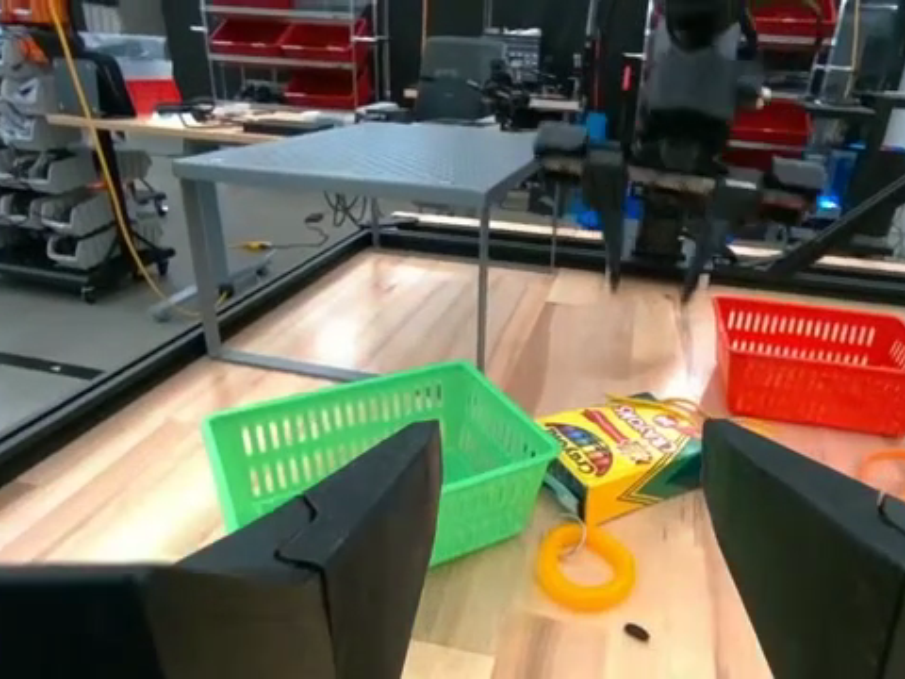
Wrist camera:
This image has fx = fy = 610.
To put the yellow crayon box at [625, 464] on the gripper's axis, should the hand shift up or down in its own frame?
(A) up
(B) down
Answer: B
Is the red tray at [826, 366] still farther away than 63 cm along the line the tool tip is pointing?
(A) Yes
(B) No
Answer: B
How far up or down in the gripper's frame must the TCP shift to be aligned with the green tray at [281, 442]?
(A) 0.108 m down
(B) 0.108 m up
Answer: A
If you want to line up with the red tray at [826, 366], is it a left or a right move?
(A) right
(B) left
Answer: A
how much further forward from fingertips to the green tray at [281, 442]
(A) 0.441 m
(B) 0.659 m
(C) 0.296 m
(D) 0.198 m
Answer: D
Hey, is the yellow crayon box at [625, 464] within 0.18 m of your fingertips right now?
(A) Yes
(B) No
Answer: B
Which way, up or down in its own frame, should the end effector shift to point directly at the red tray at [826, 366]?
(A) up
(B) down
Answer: B
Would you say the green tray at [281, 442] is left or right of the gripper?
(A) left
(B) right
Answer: A
